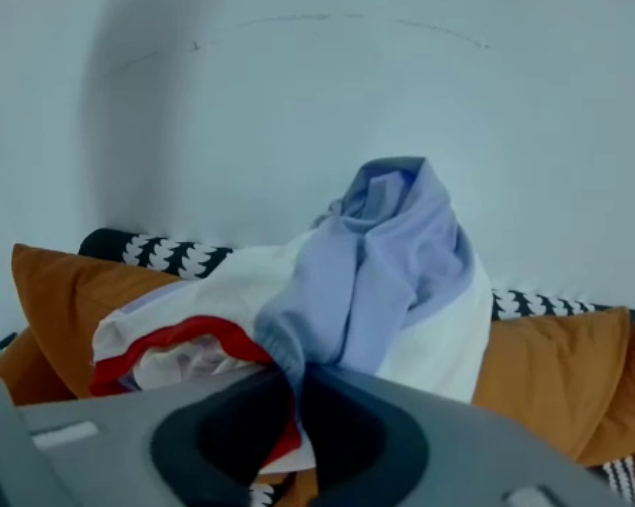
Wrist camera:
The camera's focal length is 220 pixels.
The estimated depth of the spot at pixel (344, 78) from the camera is 0.18 m.
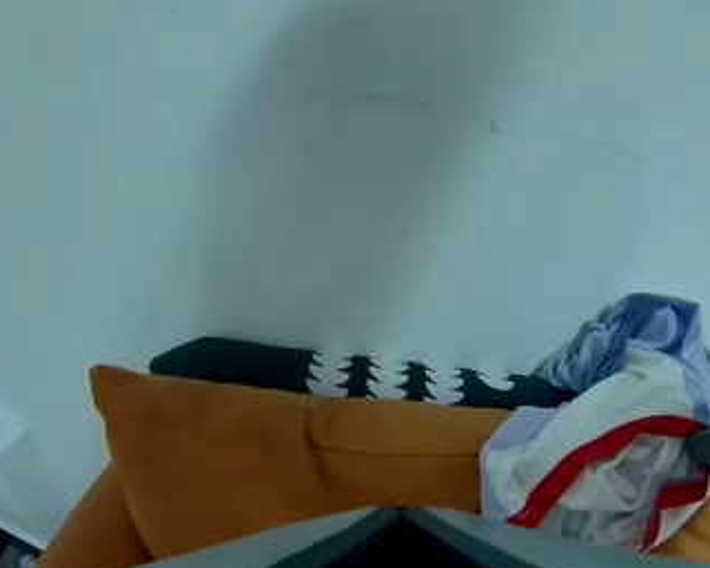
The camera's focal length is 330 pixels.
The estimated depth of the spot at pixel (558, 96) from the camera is 0.29 m.
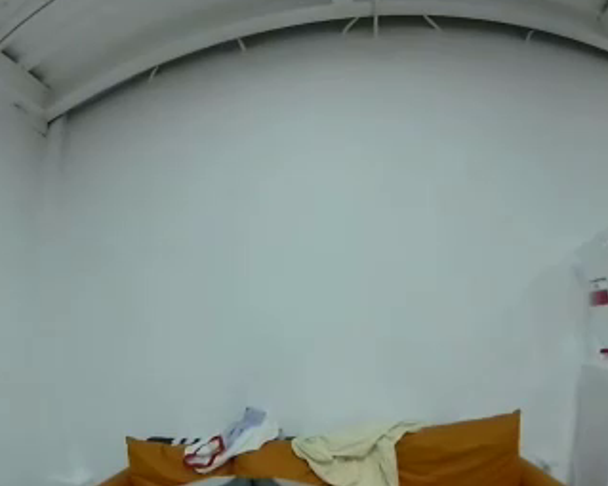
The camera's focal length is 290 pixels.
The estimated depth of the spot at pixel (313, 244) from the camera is 1.24 m.
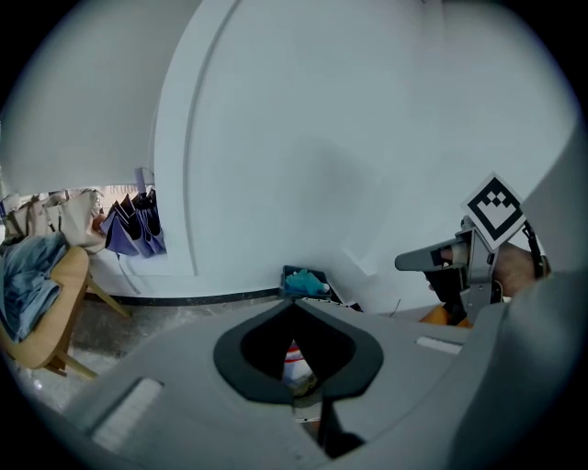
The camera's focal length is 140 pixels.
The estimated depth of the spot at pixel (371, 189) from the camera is 0.70 m.
